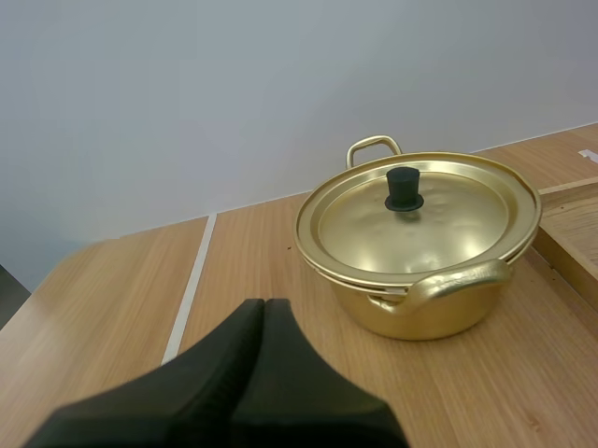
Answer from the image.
### How far into the scene is the surface at (427, 56), counting from the camera?
about 39.4 cm

### Note to self: check how much farther the surface at (300, 189) is from the camera than the pot near (422, 253).
about 26.0 cm

### How far is the surface at (395, 135) to the surface at (519, 78)?
about 15.0 cm

